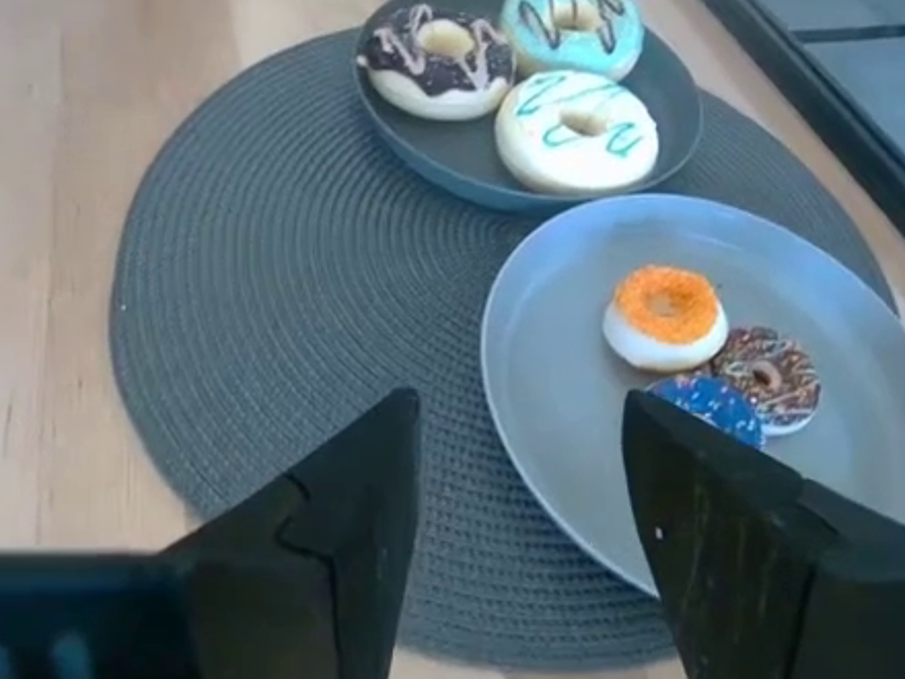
Required end-effector translation to the dark plate at pixel [447, 149]? In cm, please. -> left 1.7, up 1.8, forward 25.5
Camera frame question: should the TCP go up or down to point at the light grey plate at pixel [877, 445]? -> down
Quick one: lateral offset from the jaws to the light grey plate at pixel [877, 445]? In cm, please. -> right 15.9
How far must the end effector move forward until its tips are level with the light grey plate at pixel [877, 445]? In cm, please. -> 13.9
How far away along the pointing direction is the chocolate donut at pixel [762, 363] from the gripper fingertips? In cm, please. -> 15.4
